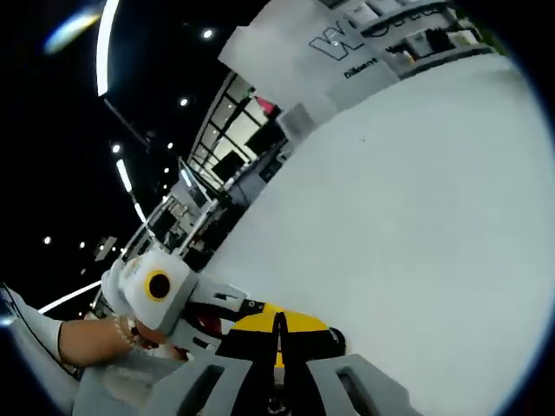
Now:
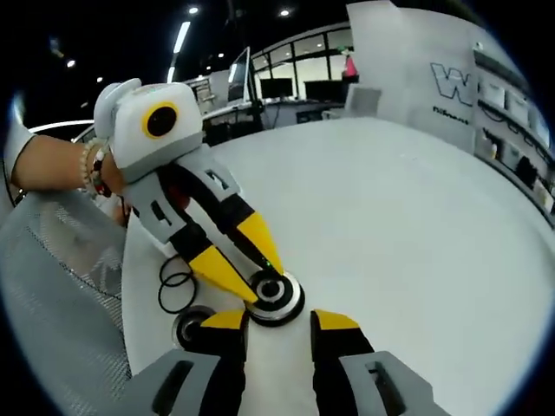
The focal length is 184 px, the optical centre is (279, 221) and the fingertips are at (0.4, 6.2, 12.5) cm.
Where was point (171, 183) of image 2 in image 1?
[198, 316]
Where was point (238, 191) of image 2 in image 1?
[245, 297]
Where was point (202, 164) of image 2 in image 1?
[208, 293]
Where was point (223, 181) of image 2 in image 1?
[231, 295]
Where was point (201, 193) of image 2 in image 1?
[223, 312]
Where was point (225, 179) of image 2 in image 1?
[231, 294]
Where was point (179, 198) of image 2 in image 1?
[212, 324]
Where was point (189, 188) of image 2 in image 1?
[213, 313]
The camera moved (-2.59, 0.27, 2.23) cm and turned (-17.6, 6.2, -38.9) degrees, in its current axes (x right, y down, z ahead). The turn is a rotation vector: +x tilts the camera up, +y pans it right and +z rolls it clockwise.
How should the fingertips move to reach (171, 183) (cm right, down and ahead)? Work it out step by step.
Match in image 1: (198, 316)
Lens distortion: too large to triangulate
Depth ≈ 14.0 cm
Right of the camera ≈ -9.6 cm
Down from the camera ≈ -3.4 cm
From the fingertips = (right, down, depth) - fingertips = (-9.6, -3.4, 14.0) - (0.4, 6.2, 12.5) = (-10.0, -9.6, 1.5) cm
Between the fingers? no
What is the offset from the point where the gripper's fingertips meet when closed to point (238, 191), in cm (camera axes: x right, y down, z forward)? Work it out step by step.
Match in image 1: (245, 297)
Lens distortion: too large to triangulate
Depth ≈ 13.8 cm
Right of the camera = (x - centre x) * depth / focal length = (238 - 279) * 13.8 / 184 = -3.1 cm
Down from the camera = (y - centre y) * depth / focal length = (191 - 221) * 13.8 / 184 = -2.2 cm
From the fingertips = (right, down, depth) - fingertips = (-3.1, -2.2, 13.8) - (0.4, 6.2, 12.5) = (-3.5, -8.4, 1.3) cm
Between the fingers? no
